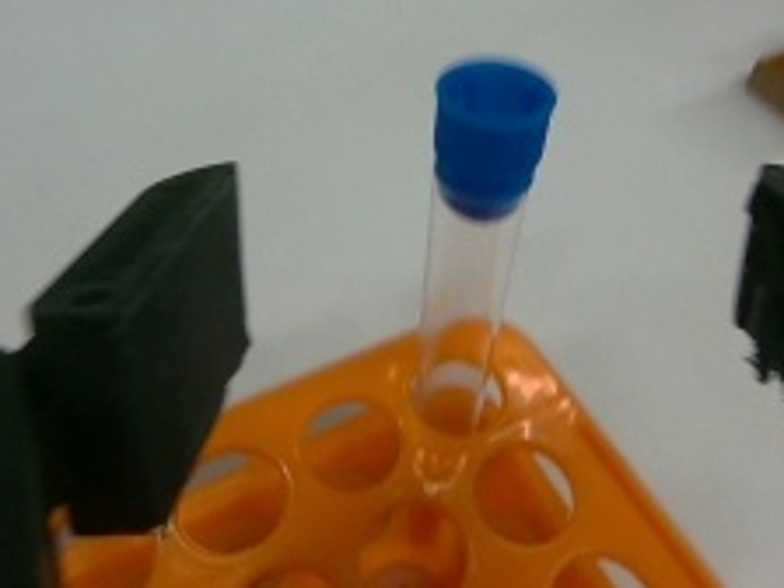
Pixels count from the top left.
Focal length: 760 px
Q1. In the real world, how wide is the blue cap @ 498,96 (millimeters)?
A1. 15 mm

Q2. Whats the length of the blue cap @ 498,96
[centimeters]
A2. 2.3 cm

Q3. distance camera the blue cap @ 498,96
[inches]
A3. 4.2 in

